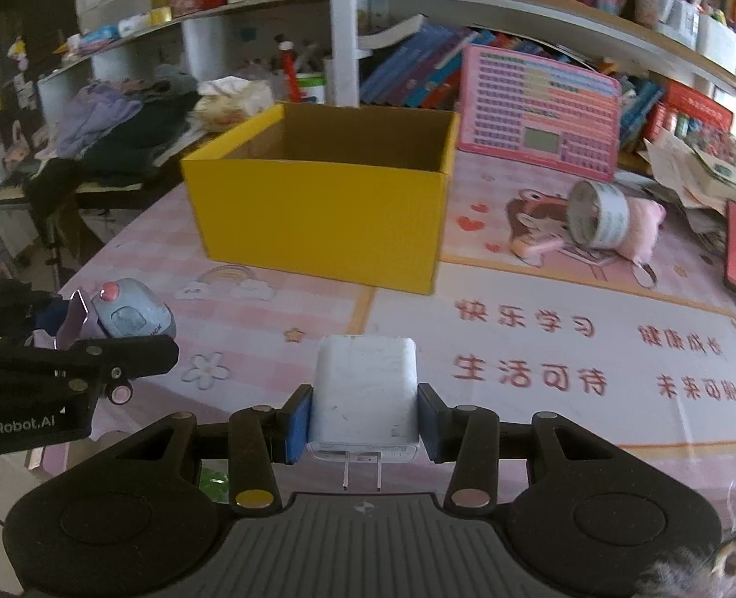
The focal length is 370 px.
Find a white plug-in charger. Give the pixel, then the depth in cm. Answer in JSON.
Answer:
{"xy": [365, 391], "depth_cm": 12.9}

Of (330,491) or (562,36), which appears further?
(562,36)

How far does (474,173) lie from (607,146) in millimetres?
295

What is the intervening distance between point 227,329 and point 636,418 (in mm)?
351

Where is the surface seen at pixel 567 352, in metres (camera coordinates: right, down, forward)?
(0.170, 0.045, 0.280)

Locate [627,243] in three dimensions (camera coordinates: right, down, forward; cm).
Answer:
(30.9, -6.7, 35.5)

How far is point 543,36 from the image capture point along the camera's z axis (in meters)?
0.61

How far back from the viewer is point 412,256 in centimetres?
30.5

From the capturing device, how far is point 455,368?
270mm

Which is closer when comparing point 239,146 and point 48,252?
point 239,146

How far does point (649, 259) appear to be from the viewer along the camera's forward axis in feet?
1.20

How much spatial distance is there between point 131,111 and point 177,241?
1.341 ft

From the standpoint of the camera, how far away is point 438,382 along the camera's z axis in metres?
0.26

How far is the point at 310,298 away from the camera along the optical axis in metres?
0.33

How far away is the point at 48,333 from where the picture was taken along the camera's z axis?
0.14 meters

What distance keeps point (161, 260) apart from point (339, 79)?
46.9cm

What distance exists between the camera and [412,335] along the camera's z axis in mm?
296
